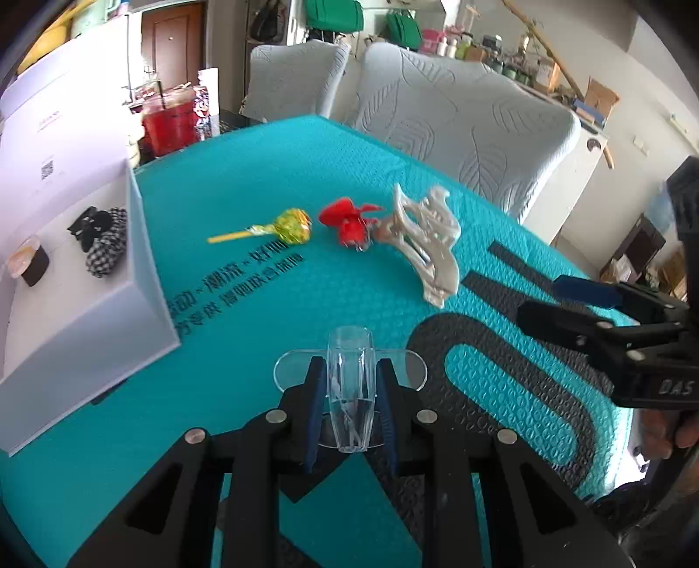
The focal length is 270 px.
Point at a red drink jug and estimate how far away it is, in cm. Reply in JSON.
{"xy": [168, 122], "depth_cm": 26.4}
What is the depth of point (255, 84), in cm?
67.0
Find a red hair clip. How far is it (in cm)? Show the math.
Location: (350, 223)
Opposite edges: (320, 212), (368, 228)
Apparent size = √((368 - 320)² + (228 - 212)²) = 51 px
Real size ≈ 3.8 cm
Depth = focal length · real size / apparent size = 270 · 3.8 / 51 = 20.1 cm
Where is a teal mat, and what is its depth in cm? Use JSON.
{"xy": [271, 144], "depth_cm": 30.6}
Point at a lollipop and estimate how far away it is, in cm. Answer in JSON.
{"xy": [288, 227], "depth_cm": 18.3}
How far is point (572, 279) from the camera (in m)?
0.15
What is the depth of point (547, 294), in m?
0.20
